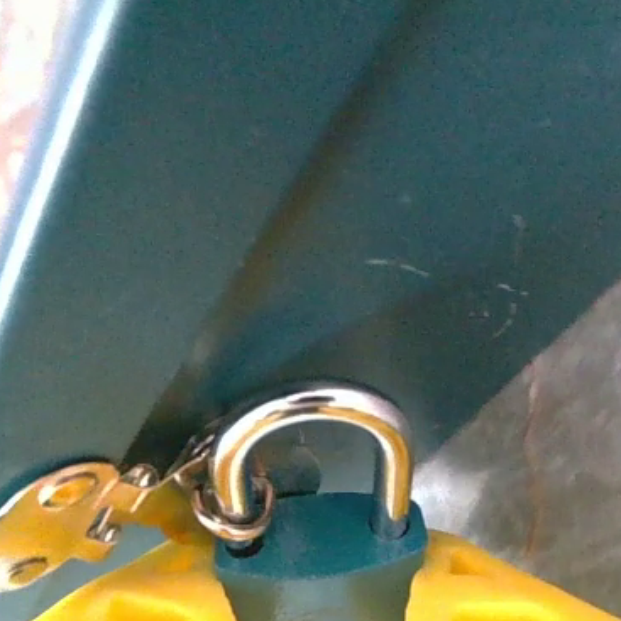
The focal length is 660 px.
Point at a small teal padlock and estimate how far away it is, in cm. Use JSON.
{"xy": [317, 569], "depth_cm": 7.5}
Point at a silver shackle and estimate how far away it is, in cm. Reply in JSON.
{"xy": [362, 408], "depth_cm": 7.1}
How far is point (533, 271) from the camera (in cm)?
7.8
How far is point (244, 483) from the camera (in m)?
0.074
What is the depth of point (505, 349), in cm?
8.9
